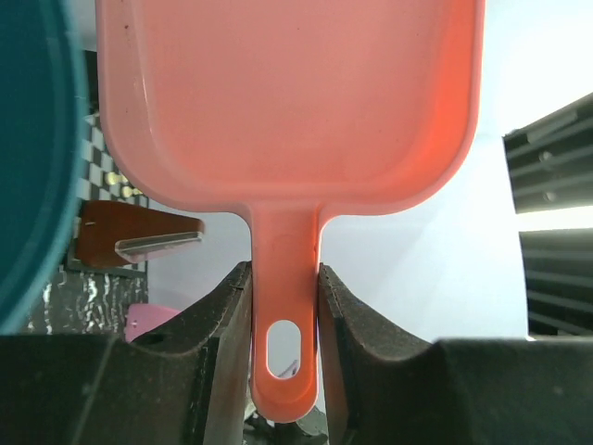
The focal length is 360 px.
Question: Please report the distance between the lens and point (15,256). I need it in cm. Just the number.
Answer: 14.8

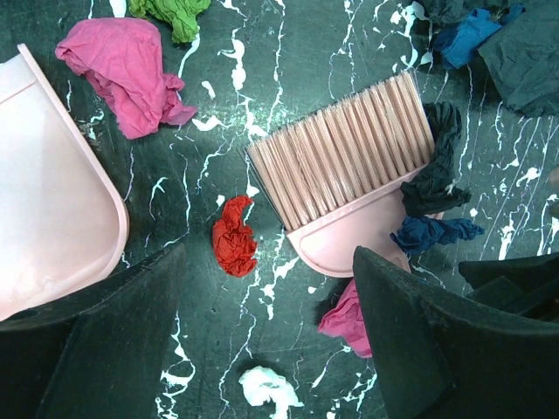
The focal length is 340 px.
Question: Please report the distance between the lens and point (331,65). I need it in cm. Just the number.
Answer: 21.7

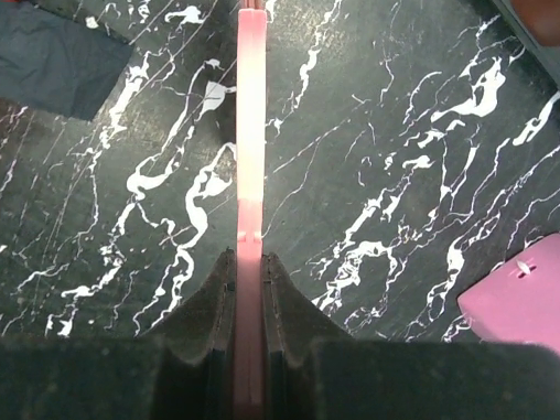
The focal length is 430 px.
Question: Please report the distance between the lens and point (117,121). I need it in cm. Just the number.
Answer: 26.3

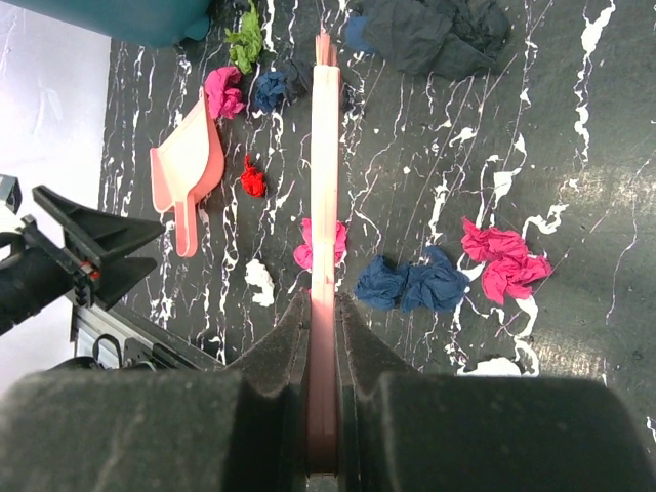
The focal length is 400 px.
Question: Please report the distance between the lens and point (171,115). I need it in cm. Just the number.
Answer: 56.7

